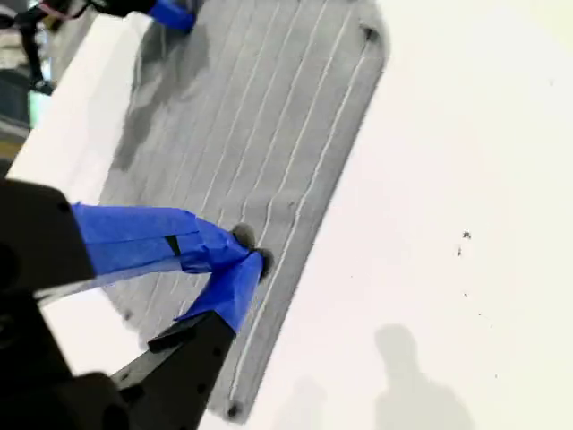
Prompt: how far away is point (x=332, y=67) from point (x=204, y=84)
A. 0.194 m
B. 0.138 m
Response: B. 0.138 m

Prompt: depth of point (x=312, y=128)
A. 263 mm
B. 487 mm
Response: A. 263 mm

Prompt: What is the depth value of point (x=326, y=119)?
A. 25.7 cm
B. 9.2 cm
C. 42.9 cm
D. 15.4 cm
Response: A. 25.7 cm

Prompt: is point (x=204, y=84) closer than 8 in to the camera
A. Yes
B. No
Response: B. No

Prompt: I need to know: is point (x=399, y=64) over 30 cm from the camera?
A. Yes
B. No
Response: B. No

